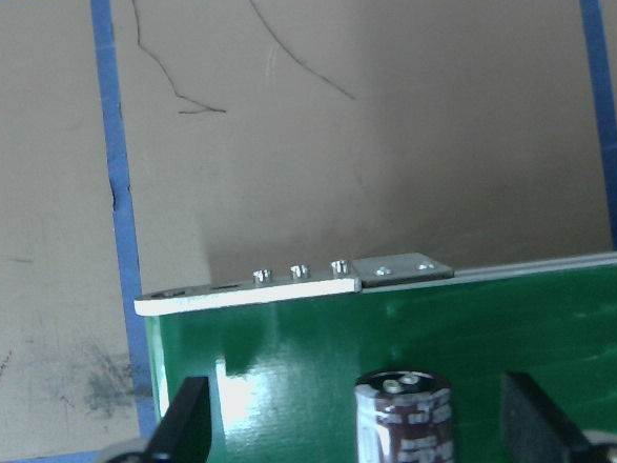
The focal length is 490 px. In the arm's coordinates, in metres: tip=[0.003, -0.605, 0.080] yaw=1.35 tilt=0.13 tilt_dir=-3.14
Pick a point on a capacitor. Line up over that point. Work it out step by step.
Capacitor: pixel (405, 418)
Spot straight below the gripper: (350, 375)
Offset right in the image ≈ 0.018 m
Offset up in the image ≈ -0.010 m
Image right, in the arm's axes = (cos(yaw), sin(yaw)) = (cos(1.35), sin(1.35)) = (0.219, 0.976)
Image up, in the arm's axes = (-sin(yaw), cos(yaw)) = (-0.976, 0.219)
Move = offset right × image right + offset up × image up = 0.018 × (0.219, 0.976) + (-0.010) × (-0.976, 0.219) = (0.014, 0.015) m
Target = tip + move = (0.003, -0.605) + (0.014, 0.015) = (0.017, -0.590) m
Distance to move = √(0.014² + 0.015²) = 0.021 m
Already lined up (within 0.02 m)? 0.021 ≥ 0.02, so no
